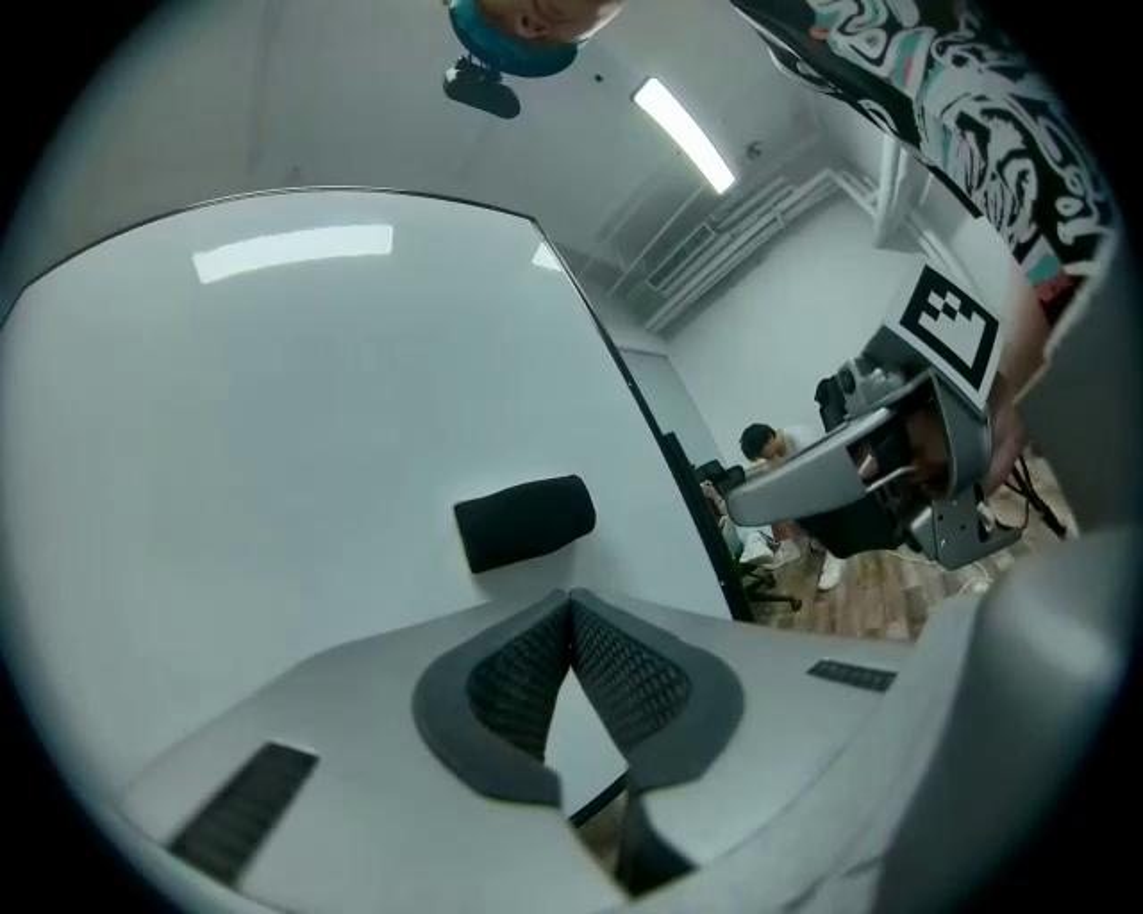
Question: Looking at the picture, what's the actual width of the eraser? Use millimeters.
Answer: It's about 52 millimetres across.

